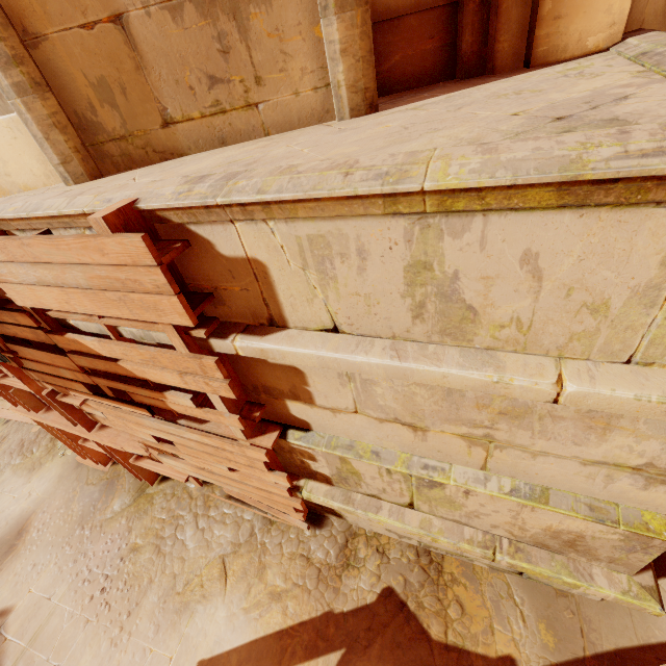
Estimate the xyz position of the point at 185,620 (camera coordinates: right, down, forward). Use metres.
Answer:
(-1.82, 3.55, 4.11)

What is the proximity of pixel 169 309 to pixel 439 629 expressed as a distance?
3897 millimetres

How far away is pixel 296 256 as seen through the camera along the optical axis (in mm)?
1771

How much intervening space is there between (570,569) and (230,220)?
362 cm

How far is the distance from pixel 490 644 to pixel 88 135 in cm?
578

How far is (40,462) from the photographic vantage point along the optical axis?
7410 mm

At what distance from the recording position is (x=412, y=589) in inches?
141

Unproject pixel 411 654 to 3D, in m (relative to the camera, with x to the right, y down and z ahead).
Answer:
(0.76, 3.10, 3.22)

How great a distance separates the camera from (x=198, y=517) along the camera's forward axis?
499 centimetres

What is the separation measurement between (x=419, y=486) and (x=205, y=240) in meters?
2.55

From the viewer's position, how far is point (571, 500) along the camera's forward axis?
2.24m

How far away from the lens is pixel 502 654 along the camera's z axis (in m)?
3.04

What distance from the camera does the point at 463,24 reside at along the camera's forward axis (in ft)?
9.79

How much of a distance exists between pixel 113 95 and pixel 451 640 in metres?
5.67

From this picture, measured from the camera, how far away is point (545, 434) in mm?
1987

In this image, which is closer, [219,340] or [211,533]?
[219,340]

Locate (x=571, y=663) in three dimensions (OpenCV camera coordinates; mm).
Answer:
(2055, 2843, 2865)

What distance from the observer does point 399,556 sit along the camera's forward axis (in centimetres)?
384

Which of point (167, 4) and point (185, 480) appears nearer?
point (167, 4)

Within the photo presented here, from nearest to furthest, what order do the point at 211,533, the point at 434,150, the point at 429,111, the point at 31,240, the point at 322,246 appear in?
the point at 434,150 → the point at 322,246 → the point at 31,240 → the point at 429,111 → the point at 211,533

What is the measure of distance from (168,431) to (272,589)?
2.26 meters

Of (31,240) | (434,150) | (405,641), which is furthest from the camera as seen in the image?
(405,641)

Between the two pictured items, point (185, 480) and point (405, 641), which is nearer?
point (405, 641)
